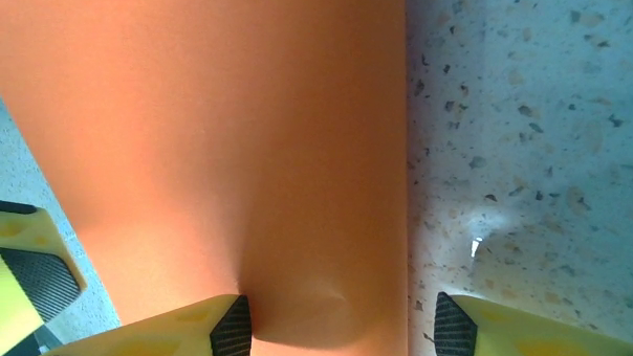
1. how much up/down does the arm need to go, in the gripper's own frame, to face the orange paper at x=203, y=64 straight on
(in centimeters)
6 up
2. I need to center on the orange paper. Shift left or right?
left
